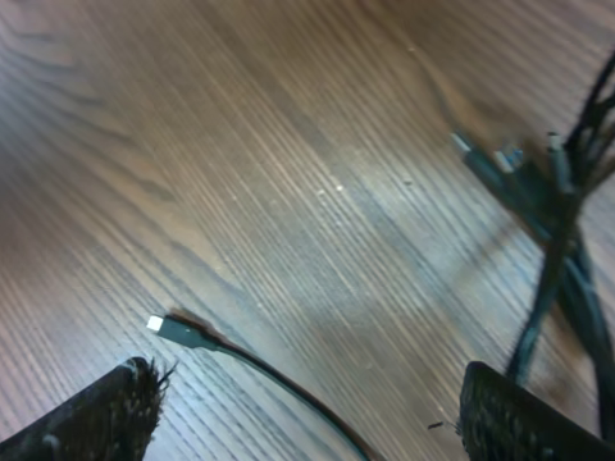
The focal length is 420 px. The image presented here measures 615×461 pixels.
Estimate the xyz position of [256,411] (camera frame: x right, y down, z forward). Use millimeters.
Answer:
(-28, 102, 235)

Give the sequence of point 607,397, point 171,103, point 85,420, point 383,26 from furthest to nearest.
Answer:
1. point 171,103
2. point 383,26
3. point 607,397
4. point 85,420

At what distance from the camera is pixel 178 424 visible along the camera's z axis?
0.798 ft

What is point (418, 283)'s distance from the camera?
0.223 meters

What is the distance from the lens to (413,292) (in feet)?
0.732

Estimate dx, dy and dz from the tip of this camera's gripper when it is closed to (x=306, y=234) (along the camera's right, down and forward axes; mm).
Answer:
(-2, -32, 141)

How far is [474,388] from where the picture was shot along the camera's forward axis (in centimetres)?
8.8

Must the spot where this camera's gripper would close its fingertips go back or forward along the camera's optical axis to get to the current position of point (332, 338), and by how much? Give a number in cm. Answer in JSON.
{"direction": "forward", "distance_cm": 13.5}

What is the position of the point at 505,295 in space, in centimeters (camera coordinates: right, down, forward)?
(10.3, 3.4, 21.4)

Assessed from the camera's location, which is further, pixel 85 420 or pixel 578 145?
pixel 578 145

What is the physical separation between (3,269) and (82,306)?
64 mm

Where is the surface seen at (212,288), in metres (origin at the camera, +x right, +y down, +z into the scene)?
(-0.056, 0.034, 0.245)

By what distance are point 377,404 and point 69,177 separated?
0.233m

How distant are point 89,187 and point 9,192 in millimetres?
60

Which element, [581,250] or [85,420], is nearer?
[85,420]

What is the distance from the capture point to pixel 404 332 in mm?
223

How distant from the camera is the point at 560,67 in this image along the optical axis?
0.216 metres

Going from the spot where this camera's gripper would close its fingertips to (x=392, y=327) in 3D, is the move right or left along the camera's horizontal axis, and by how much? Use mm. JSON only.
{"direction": "right", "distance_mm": 45}

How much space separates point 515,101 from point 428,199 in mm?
69

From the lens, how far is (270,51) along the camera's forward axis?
0.812ft

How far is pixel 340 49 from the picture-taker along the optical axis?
239mm

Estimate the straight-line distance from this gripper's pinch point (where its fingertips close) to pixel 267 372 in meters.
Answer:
0.147

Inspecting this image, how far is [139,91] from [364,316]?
196 mm

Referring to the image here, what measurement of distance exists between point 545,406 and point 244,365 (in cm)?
18.9

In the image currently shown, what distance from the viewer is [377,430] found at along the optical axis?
0.222 m

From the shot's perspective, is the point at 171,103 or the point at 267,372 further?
the point at 171,103

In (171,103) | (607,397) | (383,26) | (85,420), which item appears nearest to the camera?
(85,420)
